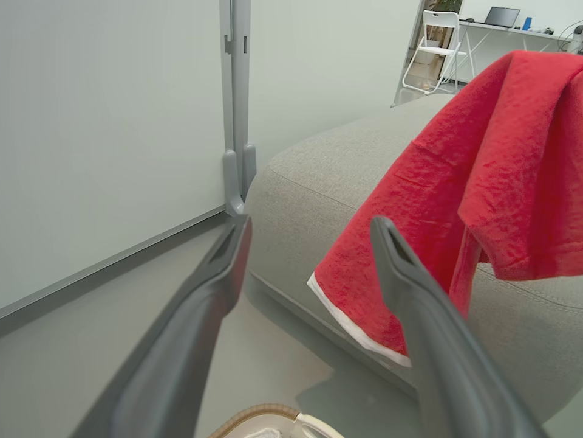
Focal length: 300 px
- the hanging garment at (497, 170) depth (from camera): 6in.
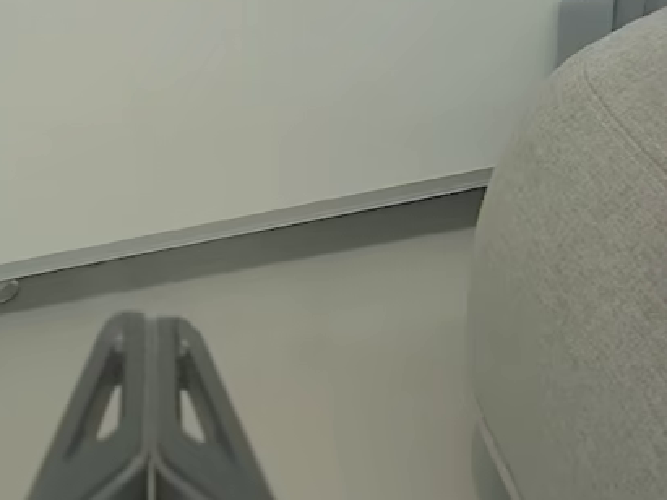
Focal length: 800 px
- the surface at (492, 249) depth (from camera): 18in.
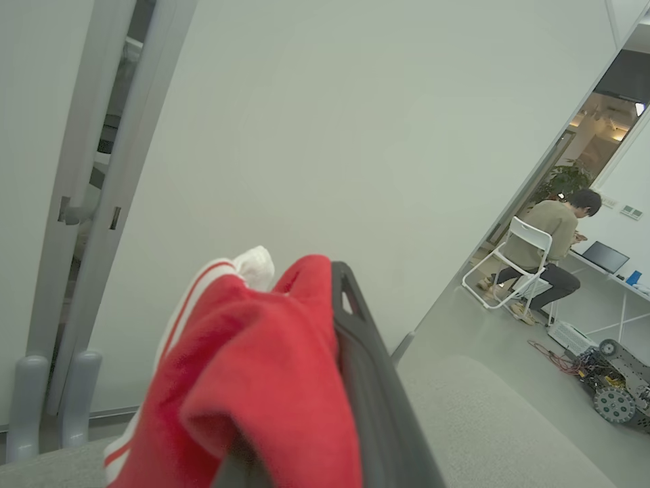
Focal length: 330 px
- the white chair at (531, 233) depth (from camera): 99in.
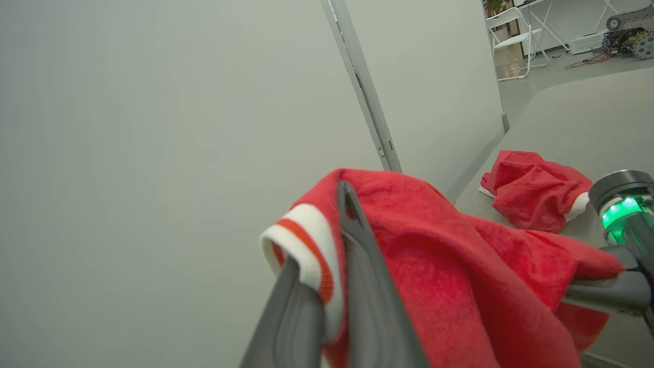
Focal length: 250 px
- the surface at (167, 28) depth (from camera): 17in.
